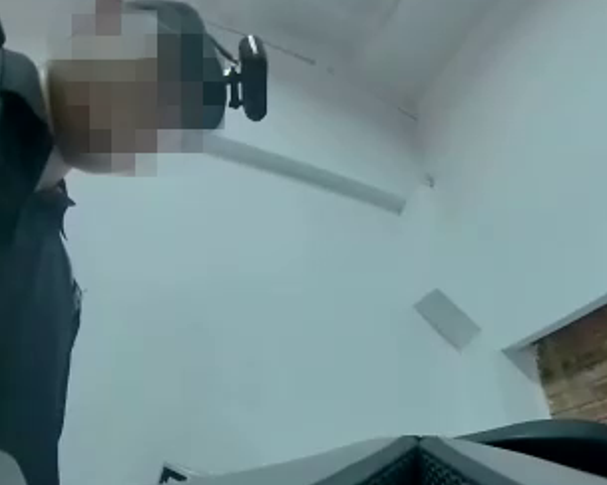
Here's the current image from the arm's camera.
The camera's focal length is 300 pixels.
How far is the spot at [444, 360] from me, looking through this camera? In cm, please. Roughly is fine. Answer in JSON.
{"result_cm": 88}
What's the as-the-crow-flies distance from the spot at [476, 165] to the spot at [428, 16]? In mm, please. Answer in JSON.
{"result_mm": 1069}
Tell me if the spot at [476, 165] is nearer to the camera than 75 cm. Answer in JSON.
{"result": false}
